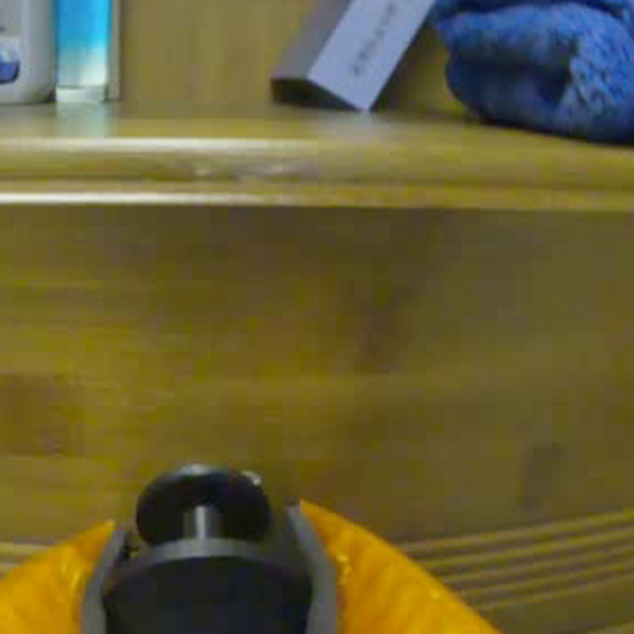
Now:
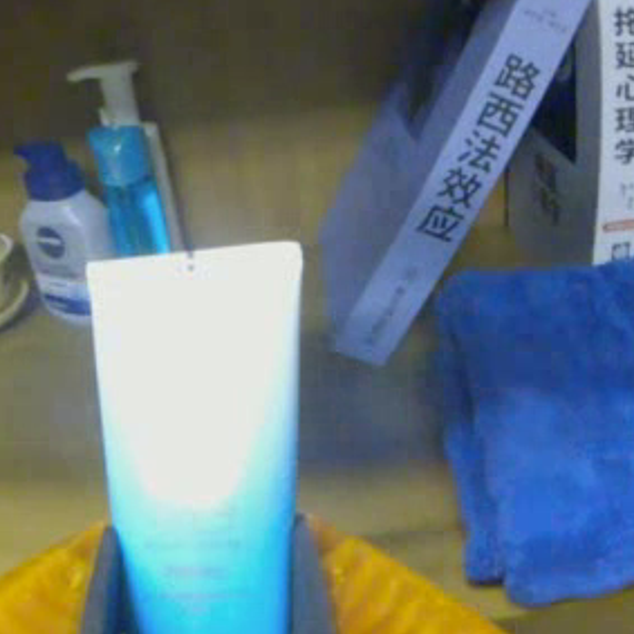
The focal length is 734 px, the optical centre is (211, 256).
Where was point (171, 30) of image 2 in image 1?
out of view
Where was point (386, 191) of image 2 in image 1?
out of view
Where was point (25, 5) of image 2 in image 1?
out of view
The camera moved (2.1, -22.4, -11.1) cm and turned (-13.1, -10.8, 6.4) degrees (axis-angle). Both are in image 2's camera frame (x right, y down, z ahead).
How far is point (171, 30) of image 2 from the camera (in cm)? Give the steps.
Same point in image 1: out of view, so can't triangulate
Depth by eye ≈ 46.7 cm
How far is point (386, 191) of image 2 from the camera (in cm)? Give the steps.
Same point in image 1: out of view, so can't triangulate
Depth by eye ≈ 39.1 cm
